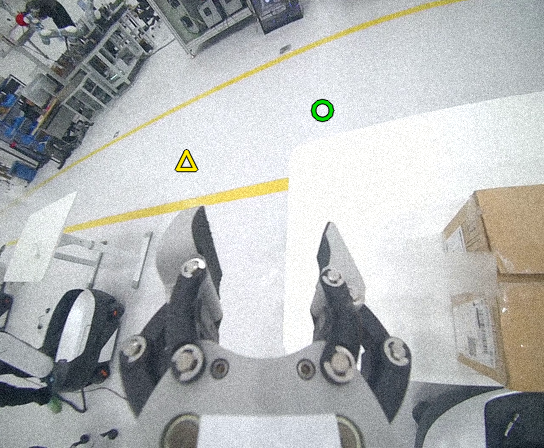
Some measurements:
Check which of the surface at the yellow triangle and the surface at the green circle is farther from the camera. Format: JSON {"estimate": "surface at the yellow triangle"}
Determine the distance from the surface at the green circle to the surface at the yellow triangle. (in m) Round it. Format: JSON {"estimate_m": 1.3}
